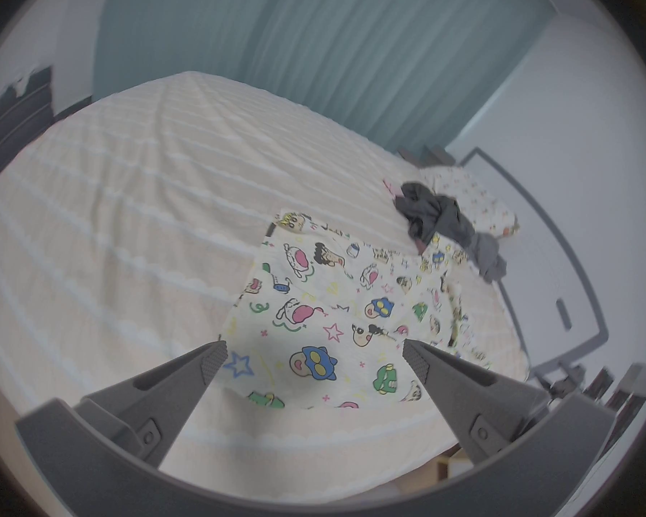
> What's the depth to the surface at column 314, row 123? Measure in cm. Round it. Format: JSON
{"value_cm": 76}
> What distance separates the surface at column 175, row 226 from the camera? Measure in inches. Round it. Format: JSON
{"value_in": 9}
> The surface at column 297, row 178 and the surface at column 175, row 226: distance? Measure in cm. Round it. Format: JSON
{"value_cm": 29}
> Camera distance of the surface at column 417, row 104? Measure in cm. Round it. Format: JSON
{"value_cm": 107}
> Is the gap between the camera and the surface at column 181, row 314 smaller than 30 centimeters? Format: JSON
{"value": true}
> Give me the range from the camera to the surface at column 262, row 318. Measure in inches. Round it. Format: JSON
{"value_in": 8}
